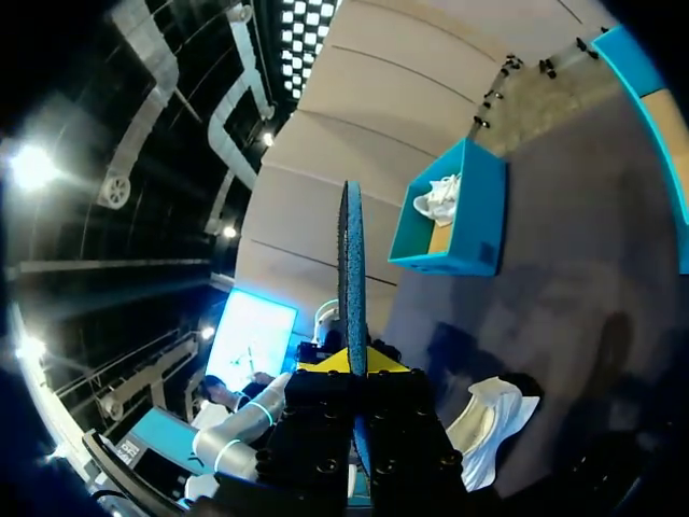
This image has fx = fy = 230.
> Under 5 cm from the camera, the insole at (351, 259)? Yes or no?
no
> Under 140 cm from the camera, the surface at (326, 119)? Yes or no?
no
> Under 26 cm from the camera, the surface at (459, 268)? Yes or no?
no
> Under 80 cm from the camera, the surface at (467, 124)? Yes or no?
no
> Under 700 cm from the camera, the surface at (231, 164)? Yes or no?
yes
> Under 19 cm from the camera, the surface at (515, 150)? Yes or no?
no
